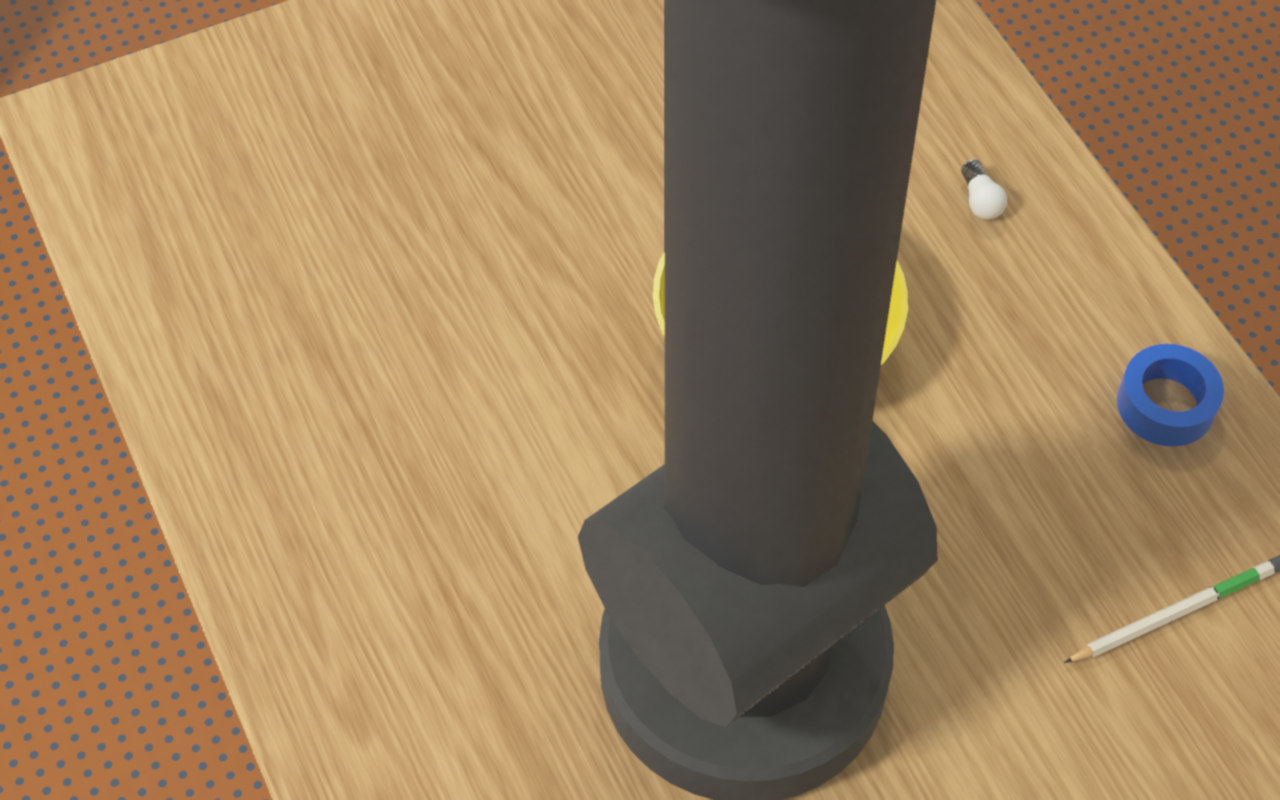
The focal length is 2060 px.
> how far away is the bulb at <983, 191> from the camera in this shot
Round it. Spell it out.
One hundred ten centimetres
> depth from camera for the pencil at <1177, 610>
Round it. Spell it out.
Ninety-nine centimetres
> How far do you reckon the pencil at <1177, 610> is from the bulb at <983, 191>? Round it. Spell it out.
Twenty-five centimetres
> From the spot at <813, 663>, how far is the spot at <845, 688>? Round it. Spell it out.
Four centimetres
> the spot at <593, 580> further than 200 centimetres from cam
No
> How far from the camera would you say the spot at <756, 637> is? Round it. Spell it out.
Eighty-two centimetres
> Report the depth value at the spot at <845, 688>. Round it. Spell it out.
Ninety-three centimetres
